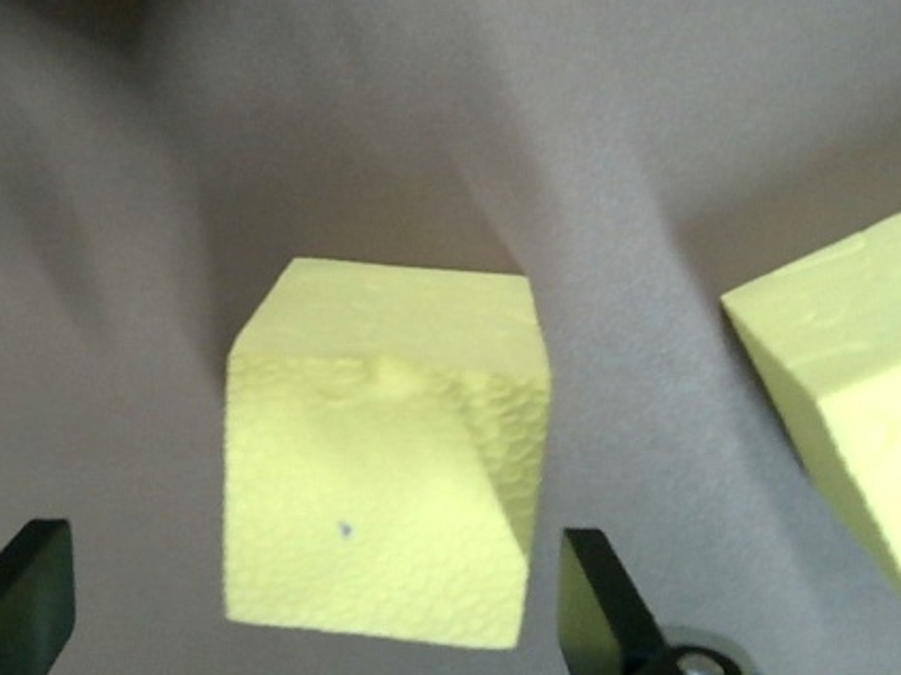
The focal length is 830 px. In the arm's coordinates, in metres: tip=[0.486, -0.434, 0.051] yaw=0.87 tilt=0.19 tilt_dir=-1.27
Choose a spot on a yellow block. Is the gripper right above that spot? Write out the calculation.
Yellow block: pixel (387, 485)
Where the gripper would land: (317, 570)
Gap right in the image: about 0.015 m
Gap up in the image: about 0.022 m
Image right, in the arm's axes = (cos(yaw), sin(yaw)) = (cos(0.87), sin(0.87)) = (0.645, 0.764)
Image up, in the arm's axes = (-sin(yaw), cos(yaw)) = (-0.764, 0.645)
Move = gap right * image right + gap up * image up = 0.015 * (0.645, 0.764) + 0.022 * (-0.764, 0.645) = (-0.007, 0.026) m
Target = tip + move = (0.486, -0.434) + (-0.007, 0.026) = (0.479, -0.408) m
Distance to move = sqrt((-0.007)^2 + 0.026^2) = 0.027 m
Lined up (within 0.02 m)? 0.027 >= 0.02, so no
